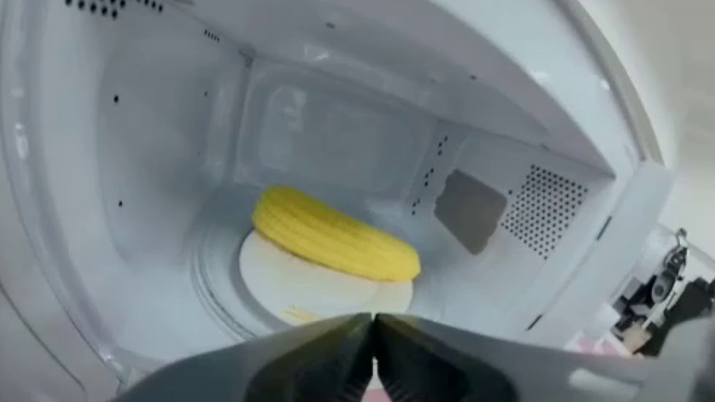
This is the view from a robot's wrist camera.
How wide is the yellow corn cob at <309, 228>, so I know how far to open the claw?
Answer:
I'd say 4.7 centimeters.
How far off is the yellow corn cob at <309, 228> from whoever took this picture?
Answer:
Around 17.6 centimeters.
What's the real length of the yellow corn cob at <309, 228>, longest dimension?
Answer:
It's 15.3 centimeters long.
